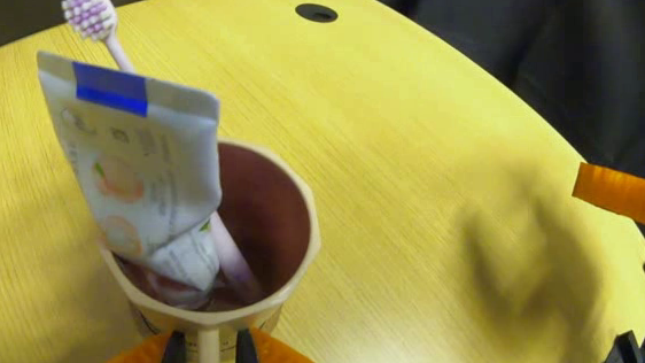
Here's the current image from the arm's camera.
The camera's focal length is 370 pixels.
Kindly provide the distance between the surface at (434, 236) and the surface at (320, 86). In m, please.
About 0.186 metres
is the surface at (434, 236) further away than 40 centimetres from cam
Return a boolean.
False
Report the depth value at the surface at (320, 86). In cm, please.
About 34.5 centimetres
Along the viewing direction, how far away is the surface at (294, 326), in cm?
About 21.2 centimetres
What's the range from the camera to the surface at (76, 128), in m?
About 0.074 metres
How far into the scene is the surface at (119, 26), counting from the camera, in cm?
About 32.9 centimetres
